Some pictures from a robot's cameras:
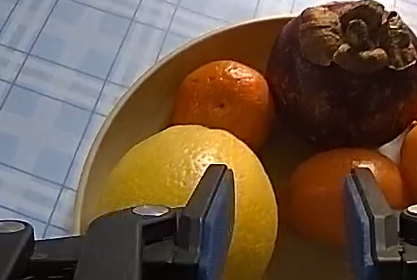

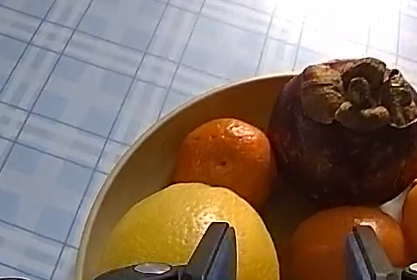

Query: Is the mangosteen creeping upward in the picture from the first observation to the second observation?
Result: no
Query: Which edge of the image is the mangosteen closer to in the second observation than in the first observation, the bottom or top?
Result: bottom
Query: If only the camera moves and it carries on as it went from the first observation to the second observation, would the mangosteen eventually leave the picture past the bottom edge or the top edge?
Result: the bottom edge
